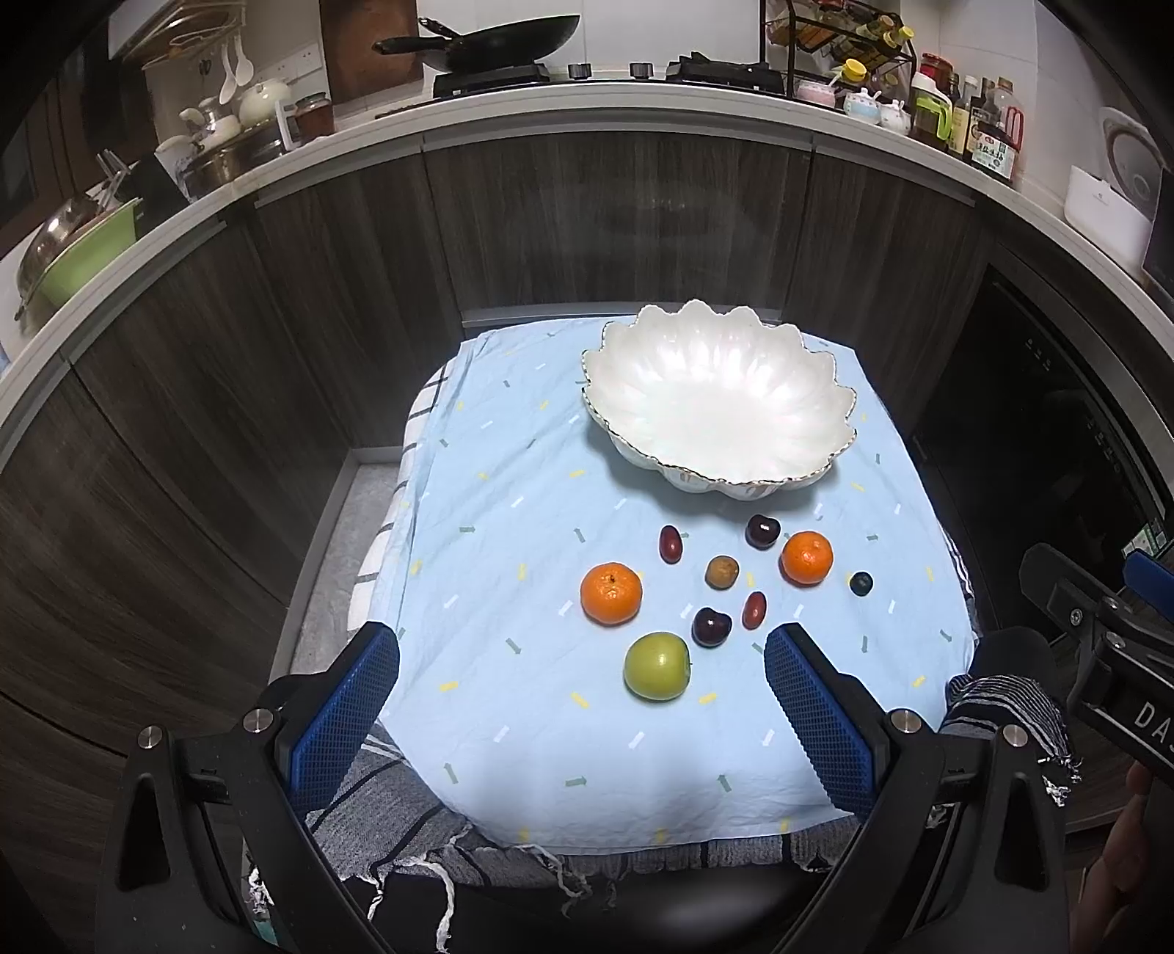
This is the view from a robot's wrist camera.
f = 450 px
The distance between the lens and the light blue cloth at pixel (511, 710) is 304mm.
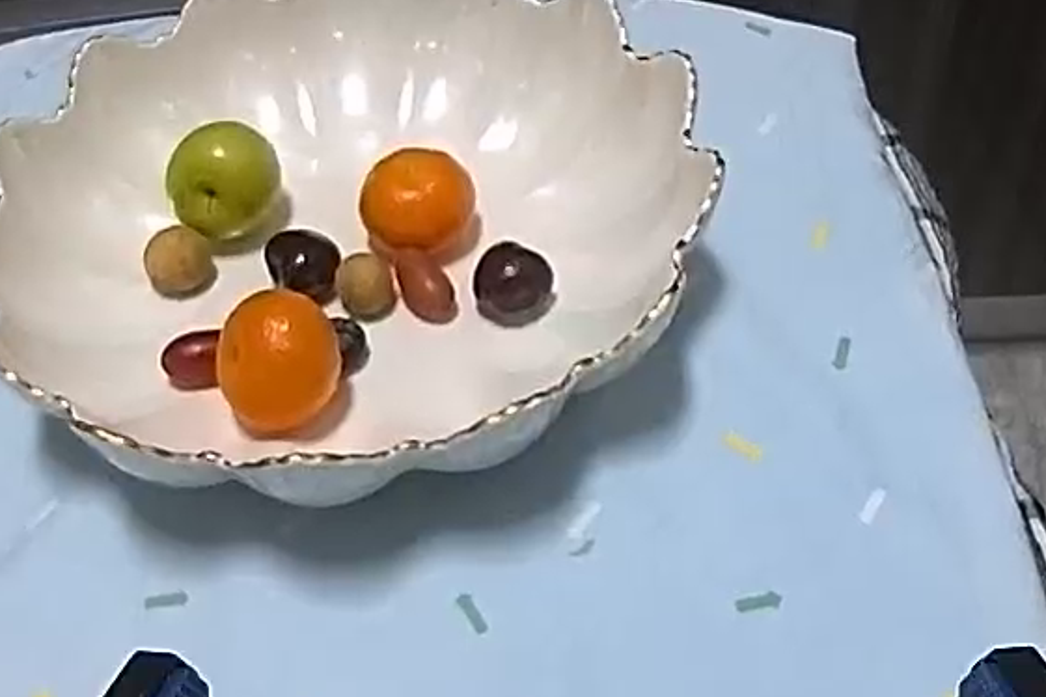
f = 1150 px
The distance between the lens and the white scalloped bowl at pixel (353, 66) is 504mm.
